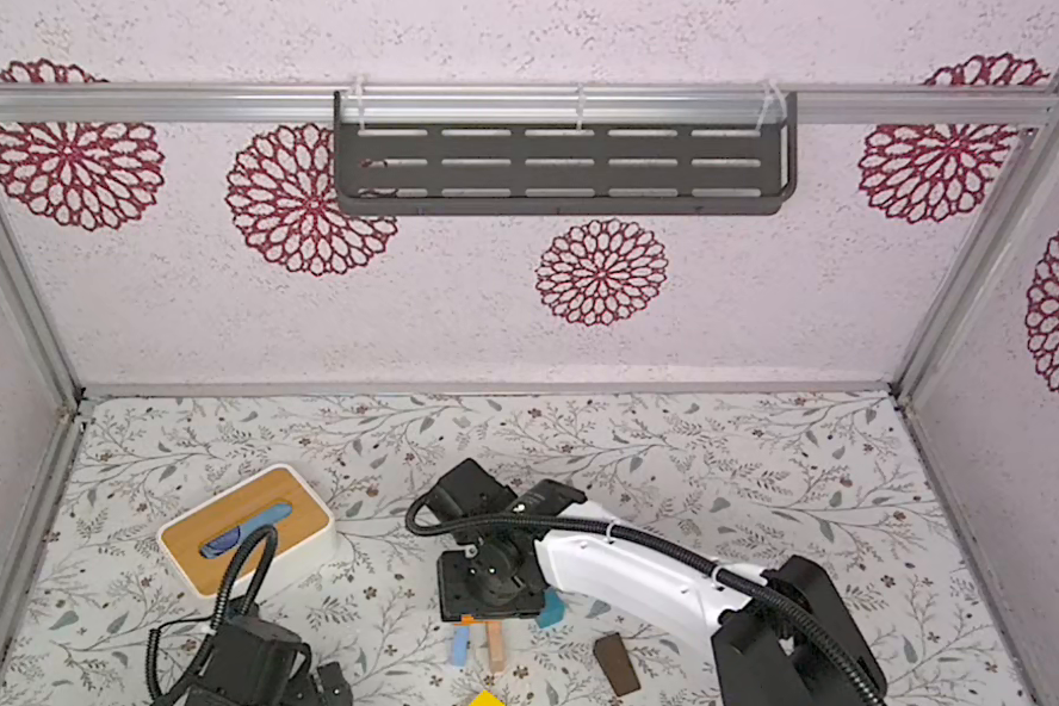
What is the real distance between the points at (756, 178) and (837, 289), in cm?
28.7
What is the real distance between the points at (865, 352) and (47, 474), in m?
1.151
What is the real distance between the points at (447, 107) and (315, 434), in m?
0.455
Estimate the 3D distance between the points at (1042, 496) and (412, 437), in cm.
75.5
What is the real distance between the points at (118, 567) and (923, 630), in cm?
93.3
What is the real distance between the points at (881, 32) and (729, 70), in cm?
15.2
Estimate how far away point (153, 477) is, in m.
1.149
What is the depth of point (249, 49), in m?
0.918
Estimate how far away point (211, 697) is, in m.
0.656
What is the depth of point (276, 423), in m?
1.205
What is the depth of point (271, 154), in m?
1.011
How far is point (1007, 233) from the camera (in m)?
1.058
